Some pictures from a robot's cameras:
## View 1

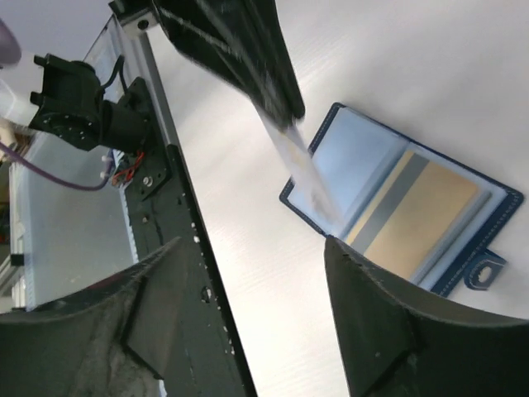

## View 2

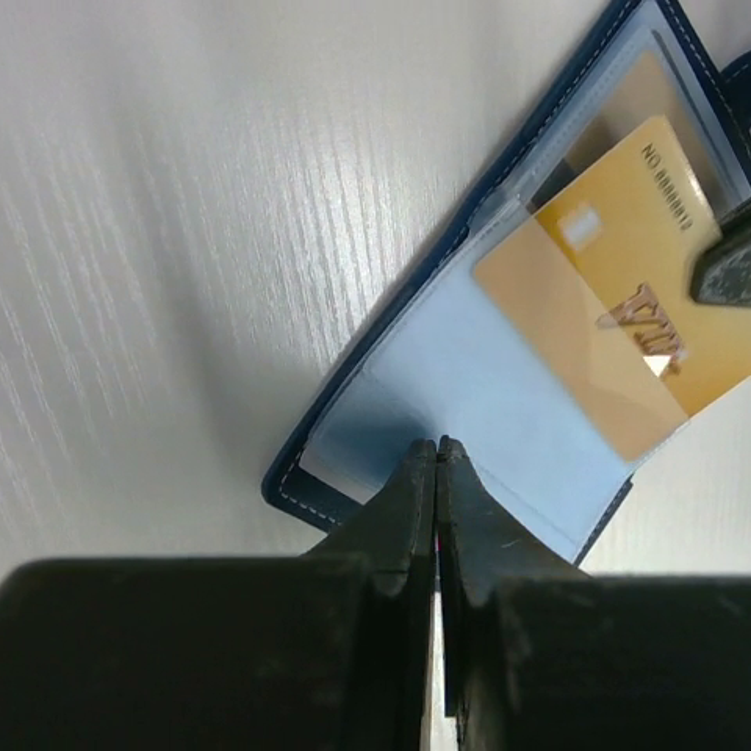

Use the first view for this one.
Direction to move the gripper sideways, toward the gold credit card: right.
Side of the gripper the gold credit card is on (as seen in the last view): right
